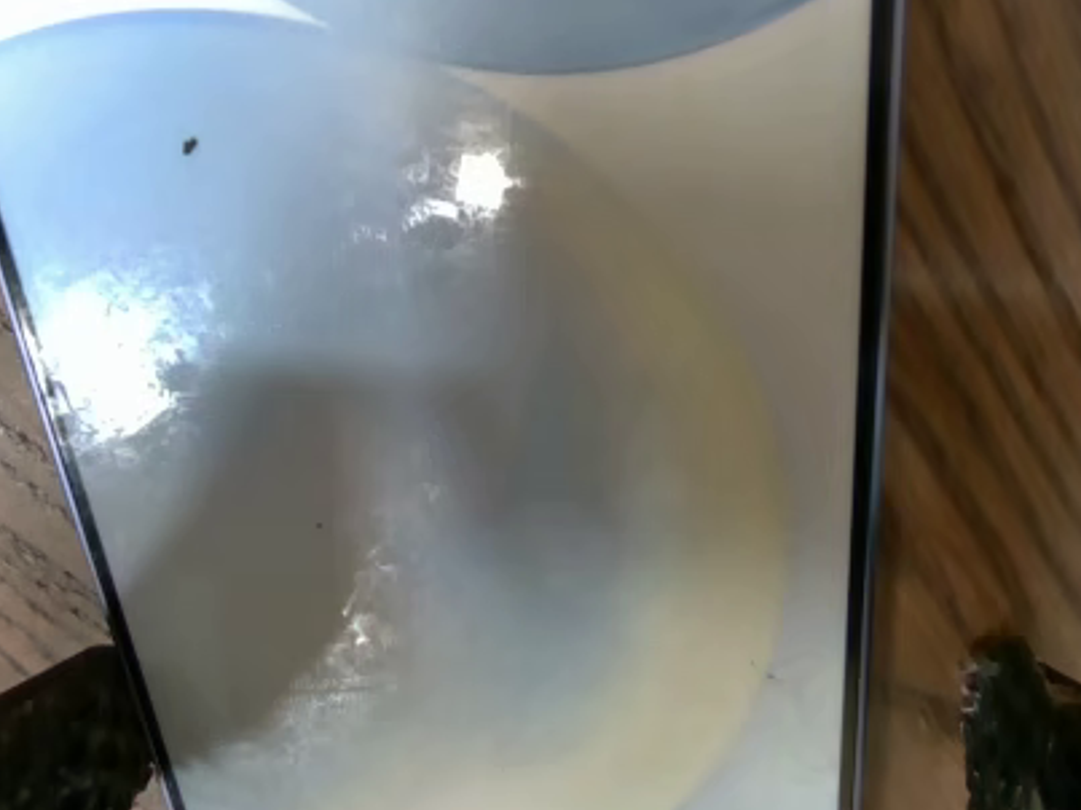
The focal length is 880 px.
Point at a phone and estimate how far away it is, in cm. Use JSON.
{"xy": [427, 164], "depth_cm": 7.6}
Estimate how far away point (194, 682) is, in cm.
9.6
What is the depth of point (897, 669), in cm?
9.5
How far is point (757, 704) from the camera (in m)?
0.10
